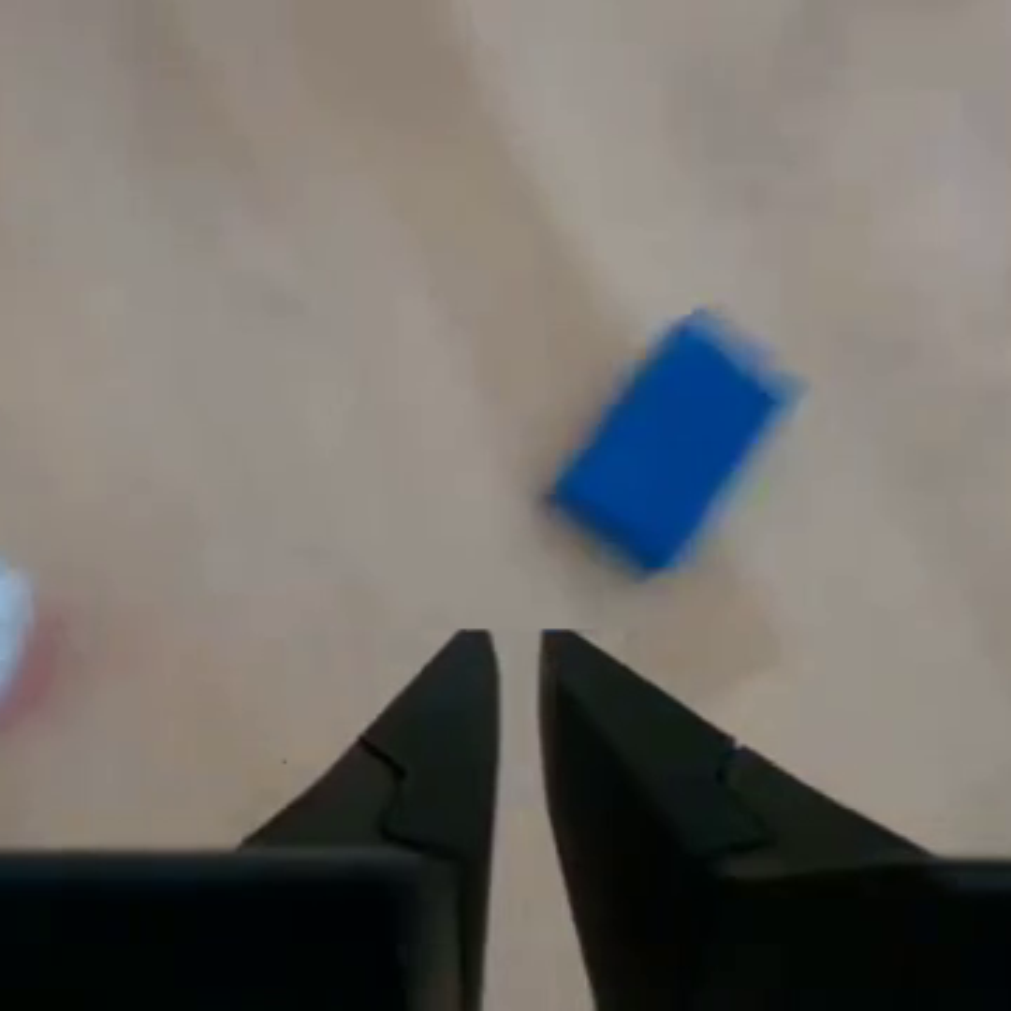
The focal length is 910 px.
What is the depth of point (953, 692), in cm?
24.1
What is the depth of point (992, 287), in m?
0.28
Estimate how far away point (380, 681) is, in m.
0.22
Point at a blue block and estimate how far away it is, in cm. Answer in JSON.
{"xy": [672, 445], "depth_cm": 22.8}
